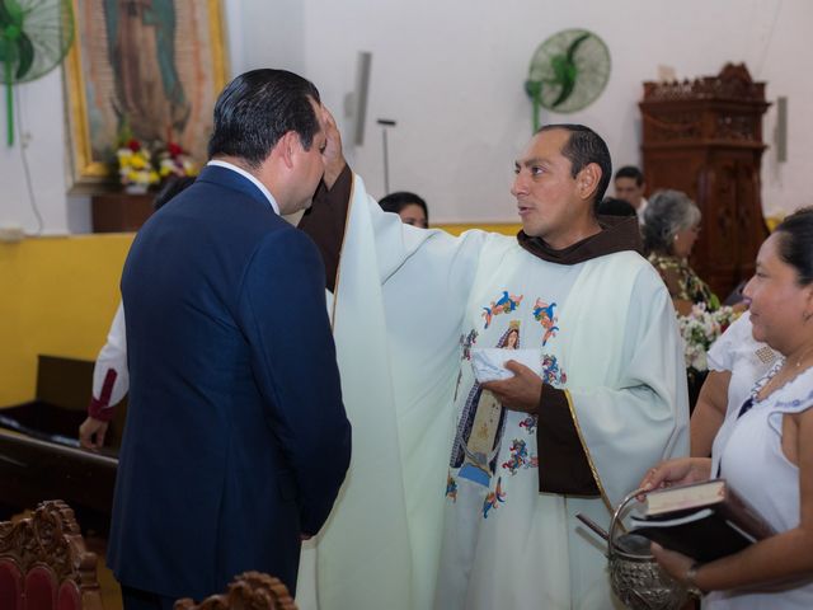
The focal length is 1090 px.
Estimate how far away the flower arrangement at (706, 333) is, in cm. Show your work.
Edge pixels: (703, 303), (703, 371)
Actual size ≈ 29.9 cm
Apparent size = 371 - 303 = 68 px
Depth = focal length · actual size / apparent size = 1090 · 29.9 / 68 = 479.3 cm
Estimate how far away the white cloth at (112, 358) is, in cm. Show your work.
Edge pixels: (119, 303), (111, 408)
Actual size ≈ 38.8 cm
Apparent size = √((119 - 111)² + (408 - 303)²) = 105 px
Depth = focal length · actual size / apparent size = 1090 · 38.8 / 105 = 402.8 cm
